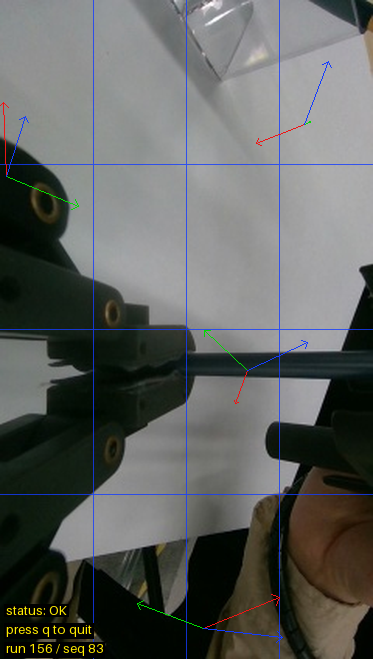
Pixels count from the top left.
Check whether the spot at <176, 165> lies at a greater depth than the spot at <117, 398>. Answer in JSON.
{"answer": true}

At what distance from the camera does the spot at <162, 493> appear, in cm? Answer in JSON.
{"answer_cm": 27.5}

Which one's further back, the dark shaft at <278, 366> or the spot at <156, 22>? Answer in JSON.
{"answer": "spot at <156, 22>"}

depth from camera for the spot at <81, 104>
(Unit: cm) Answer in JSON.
{"answer_cm": 15.9}

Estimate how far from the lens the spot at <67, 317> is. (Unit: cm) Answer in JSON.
{"answer_cm": 6.0}

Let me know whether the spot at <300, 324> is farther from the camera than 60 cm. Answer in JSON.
{"answer": false}

